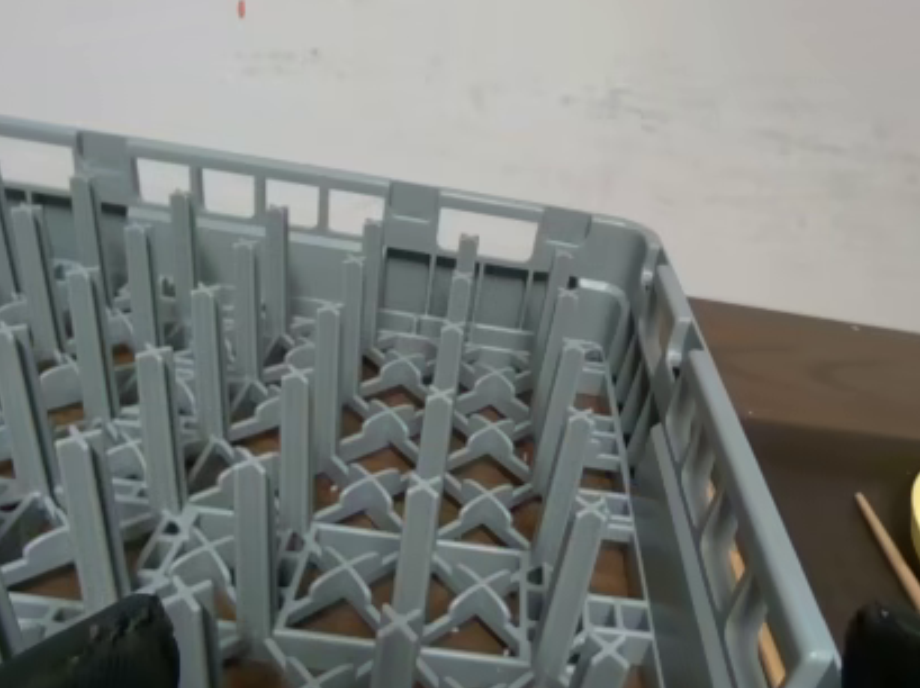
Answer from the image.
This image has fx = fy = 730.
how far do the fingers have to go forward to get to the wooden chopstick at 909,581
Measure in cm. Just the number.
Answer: 19.8
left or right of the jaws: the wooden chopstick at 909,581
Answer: right
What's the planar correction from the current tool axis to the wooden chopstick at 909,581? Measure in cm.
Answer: right: 19.4 and down: 16.5
